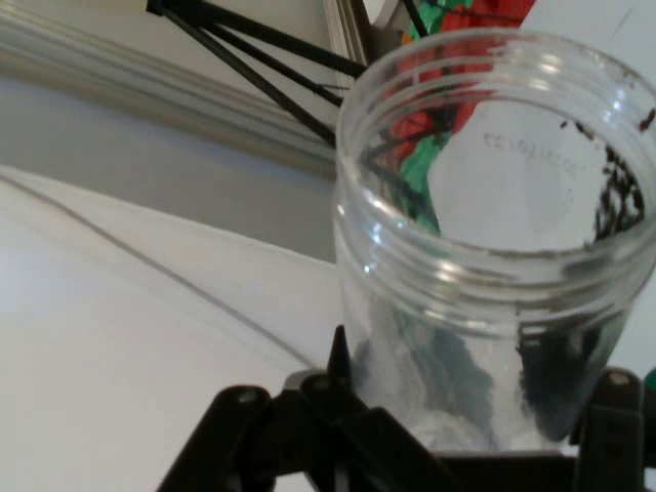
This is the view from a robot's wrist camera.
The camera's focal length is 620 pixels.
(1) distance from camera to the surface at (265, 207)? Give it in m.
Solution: 1.010m
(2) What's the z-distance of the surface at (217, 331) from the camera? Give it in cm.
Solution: 77.6cm
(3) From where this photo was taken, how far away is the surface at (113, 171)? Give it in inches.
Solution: 36.0in
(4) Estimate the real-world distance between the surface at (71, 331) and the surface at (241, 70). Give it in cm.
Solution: 38.6cm
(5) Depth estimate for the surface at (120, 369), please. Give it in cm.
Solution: 68.5cm
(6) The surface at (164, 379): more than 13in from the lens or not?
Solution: yes
